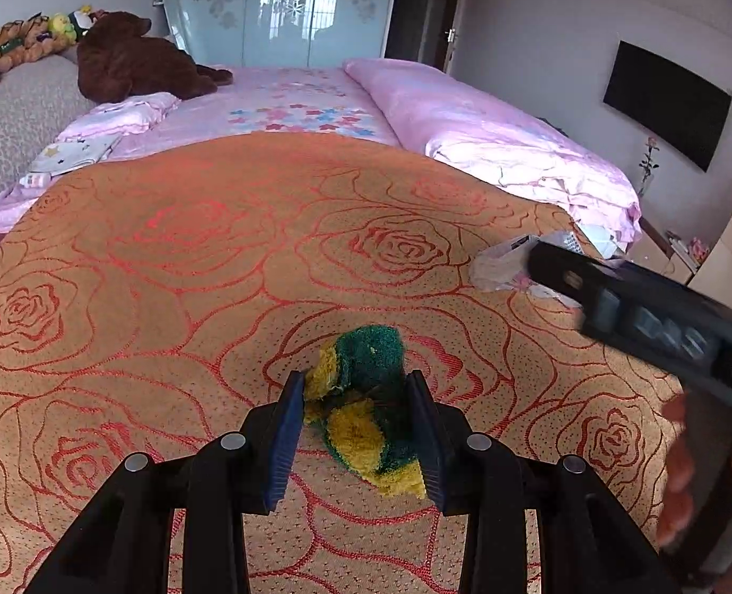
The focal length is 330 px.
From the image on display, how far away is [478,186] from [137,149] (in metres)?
0.79

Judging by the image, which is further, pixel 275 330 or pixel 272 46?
pixel 272 46

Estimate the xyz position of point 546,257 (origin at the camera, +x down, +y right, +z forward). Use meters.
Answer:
(-0.017, 0.076, 0.123)

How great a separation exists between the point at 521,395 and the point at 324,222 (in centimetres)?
16.9

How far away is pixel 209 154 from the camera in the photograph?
29.6 cm

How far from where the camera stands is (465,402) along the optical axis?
14.5 cm

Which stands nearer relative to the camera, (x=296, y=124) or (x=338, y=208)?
(x=338, y=208)

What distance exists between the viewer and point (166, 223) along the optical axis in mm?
197

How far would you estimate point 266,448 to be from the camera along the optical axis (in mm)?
72

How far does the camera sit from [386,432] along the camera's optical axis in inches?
3.89

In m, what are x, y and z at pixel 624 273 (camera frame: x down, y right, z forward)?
(-0.008, 0.086, 0.084)

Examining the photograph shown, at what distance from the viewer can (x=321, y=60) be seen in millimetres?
2743

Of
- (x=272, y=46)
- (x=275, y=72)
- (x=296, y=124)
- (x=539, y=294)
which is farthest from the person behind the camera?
(x=272, y=46)

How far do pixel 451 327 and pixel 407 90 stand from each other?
0.87 metres

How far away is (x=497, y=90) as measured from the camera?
105.13 inches

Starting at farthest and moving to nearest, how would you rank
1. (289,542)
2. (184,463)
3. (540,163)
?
(540,163), (289,542), (184,463)

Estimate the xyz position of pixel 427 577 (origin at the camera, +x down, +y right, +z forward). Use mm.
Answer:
(105, 24, 87)

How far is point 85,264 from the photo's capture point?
0.16 metres

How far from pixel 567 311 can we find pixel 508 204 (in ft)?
0.50

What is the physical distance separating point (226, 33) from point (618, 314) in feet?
12.35

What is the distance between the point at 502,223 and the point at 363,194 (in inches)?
5.09

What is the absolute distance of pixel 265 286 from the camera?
6.81 inches

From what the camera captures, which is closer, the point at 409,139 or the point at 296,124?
the point at 409,139
